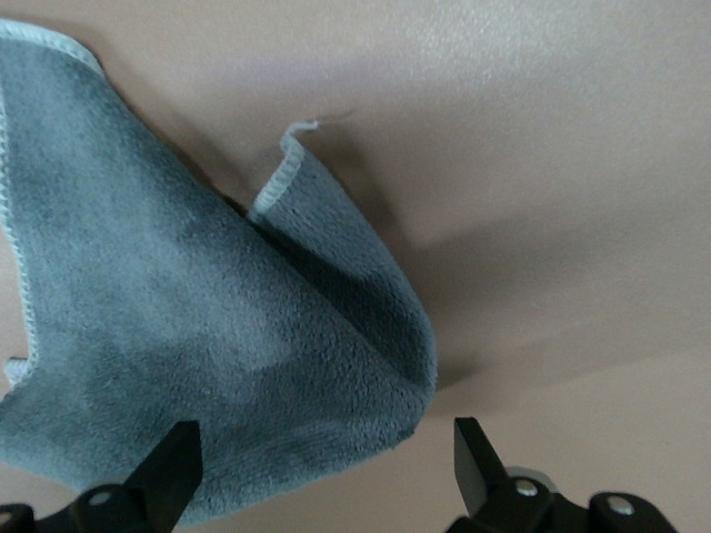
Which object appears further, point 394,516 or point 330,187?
point 394,516

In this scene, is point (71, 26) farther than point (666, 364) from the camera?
No

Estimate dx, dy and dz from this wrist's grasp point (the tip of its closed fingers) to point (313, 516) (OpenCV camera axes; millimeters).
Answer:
(-12, 68, 55)

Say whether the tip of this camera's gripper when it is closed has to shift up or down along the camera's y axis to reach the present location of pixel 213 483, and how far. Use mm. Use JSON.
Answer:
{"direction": "down", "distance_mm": 22}

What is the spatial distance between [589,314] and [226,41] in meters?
0.163

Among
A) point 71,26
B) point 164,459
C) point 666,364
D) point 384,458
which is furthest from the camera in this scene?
point 384,458

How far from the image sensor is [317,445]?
15.7 centimetres

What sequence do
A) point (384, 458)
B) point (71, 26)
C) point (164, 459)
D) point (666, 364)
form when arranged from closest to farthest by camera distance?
point (164, 459) → point (71, 26) → point (666, 364) → point (384, 458)

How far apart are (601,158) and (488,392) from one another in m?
0.101

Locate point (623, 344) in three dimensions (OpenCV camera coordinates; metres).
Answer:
(0.104, 0.030, 0.167)

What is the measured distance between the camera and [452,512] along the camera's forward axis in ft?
0.683

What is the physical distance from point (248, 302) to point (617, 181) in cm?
13.6

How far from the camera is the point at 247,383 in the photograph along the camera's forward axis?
170 millimetres

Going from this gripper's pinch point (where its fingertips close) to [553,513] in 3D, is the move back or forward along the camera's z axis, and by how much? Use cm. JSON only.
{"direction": "back", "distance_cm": 6.6}

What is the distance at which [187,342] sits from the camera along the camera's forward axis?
0.578 ft

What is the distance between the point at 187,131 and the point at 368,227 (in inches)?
2.90

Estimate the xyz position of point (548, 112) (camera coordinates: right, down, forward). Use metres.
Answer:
(0.062, -0.051, 0.139)

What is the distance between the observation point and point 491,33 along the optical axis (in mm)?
132

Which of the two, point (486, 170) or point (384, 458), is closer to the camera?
point (486, 170)

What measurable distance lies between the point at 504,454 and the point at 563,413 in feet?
0.107

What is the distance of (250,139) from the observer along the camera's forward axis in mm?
152

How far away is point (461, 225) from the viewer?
6.15 inches

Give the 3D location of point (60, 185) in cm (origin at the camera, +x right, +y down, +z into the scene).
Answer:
(-11.3, -3.1, 16.1)

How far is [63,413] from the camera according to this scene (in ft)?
0.600

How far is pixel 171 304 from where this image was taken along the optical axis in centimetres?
17.1

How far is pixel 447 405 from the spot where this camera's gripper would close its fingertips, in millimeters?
54

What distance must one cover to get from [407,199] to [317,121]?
0.136ft
